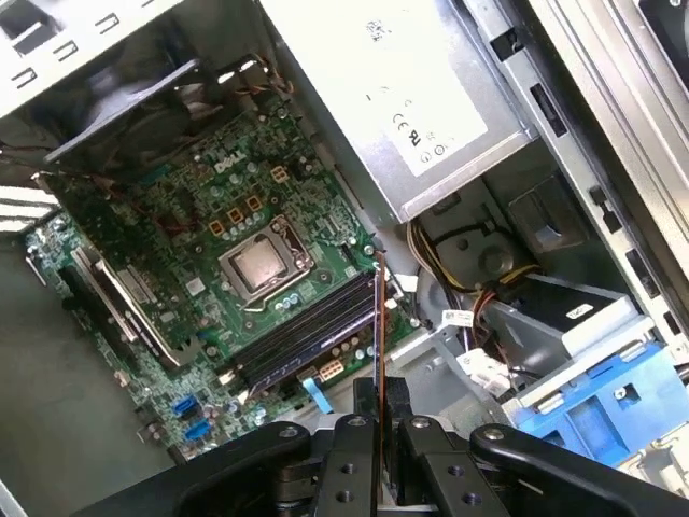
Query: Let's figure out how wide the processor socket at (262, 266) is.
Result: 6.7 cm.
